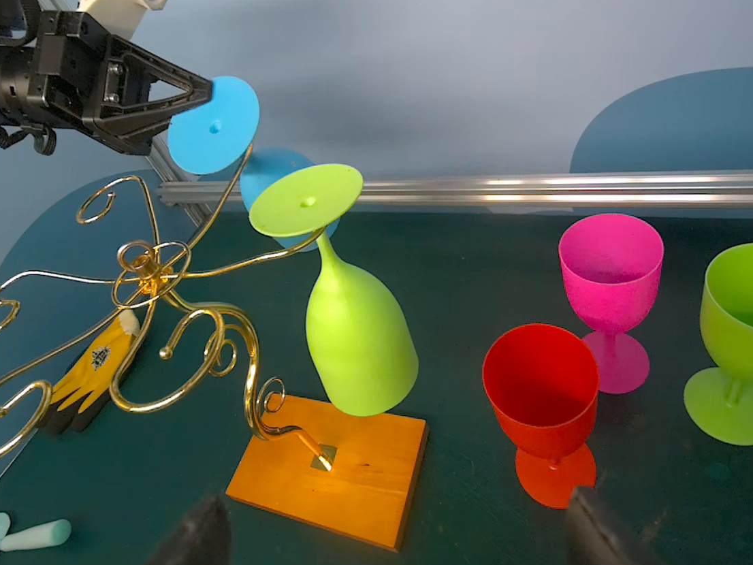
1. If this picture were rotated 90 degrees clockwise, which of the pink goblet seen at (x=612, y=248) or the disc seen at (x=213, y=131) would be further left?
the pink goblet
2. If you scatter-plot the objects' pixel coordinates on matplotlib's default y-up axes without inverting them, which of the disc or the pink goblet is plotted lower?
the disc
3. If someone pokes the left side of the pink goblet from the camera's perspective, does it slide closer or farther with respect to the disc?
farther
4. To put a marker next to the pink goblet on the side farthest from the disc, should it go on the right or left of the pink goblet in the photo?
right
